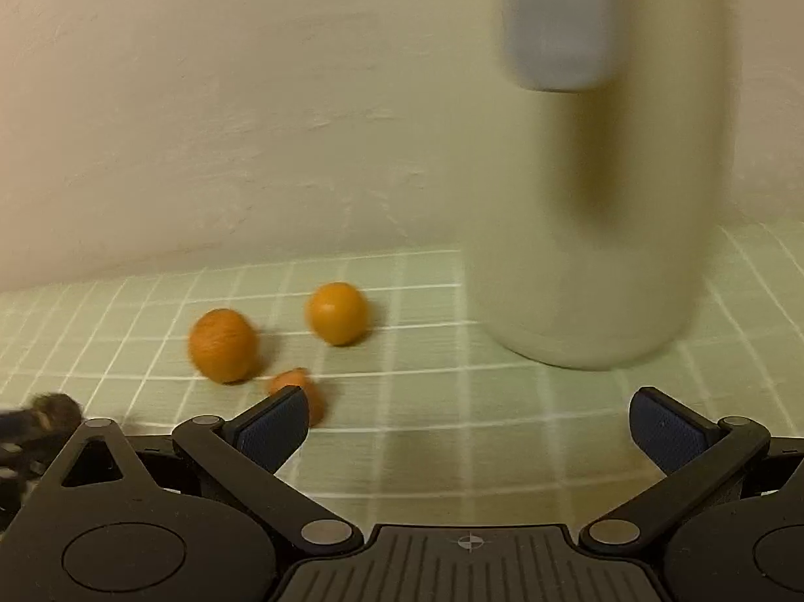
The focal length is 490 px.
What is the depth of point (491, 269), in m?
0.21
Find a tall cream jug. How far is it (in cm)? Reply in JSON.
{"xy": [593, 25], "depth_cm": 9.8}
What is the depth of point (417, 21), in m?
0.26
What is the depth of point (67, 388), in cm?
22.7
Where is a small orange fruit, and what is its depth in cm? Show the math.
Pixel: (338, 309)
Edge pixels: (316, 290), (361, 336)
Size in pixels = √((361 − 316)² + (336 − 290)²) = 64 px
Real size ≈ 3.3 cm
Distance from the camera = focal length × real size / size in pixels = 490 × 3.3 / 64 = 25.3 cm
